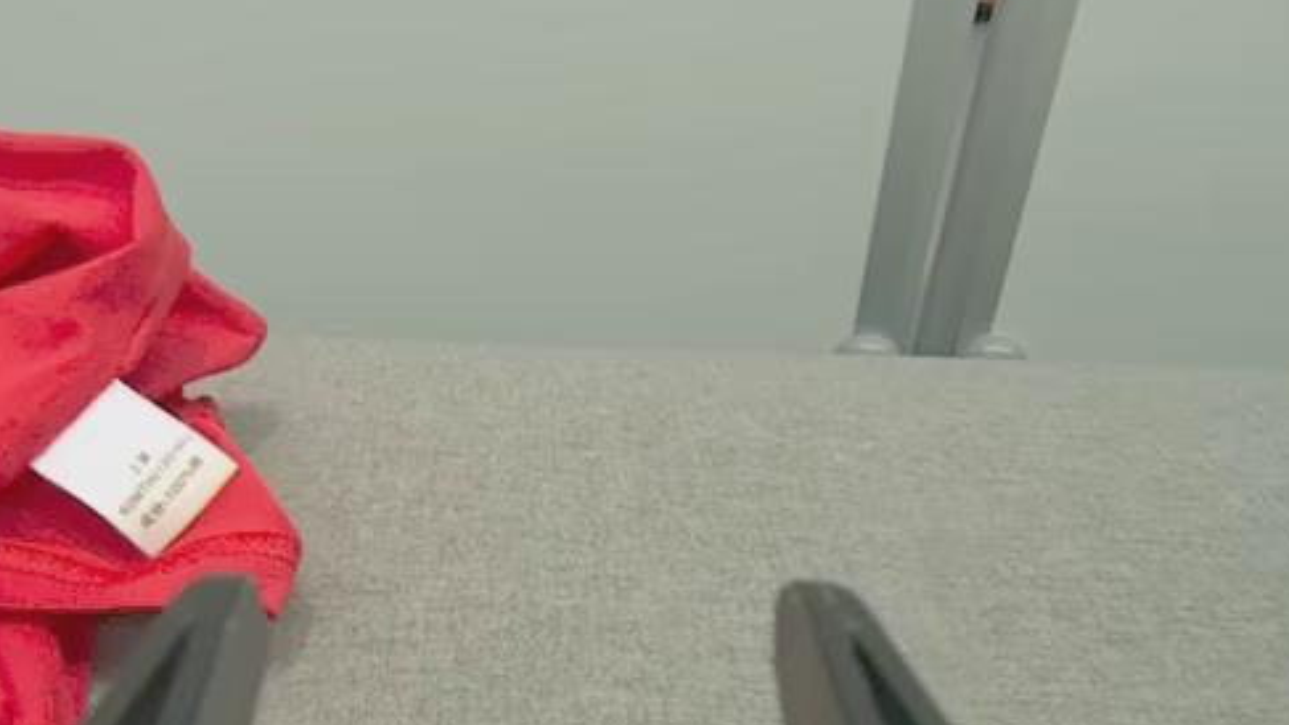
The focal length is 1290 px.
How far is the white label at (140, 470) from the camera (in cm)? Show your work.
Actual size: about 3.1 cm
Edge pixels: (75, 422), (200, 515)
Size in pixels = sqrt((200 - 75)^2 + (515 - 422)^2) = 156 px
Distance = focal length * actual size / size in pixels = 1290 * 3.1 / 156 = 25.6 cm
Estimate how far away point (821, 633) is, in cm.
9.6
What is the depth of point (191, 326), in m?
0.32
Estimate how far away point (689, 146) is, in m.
0.65
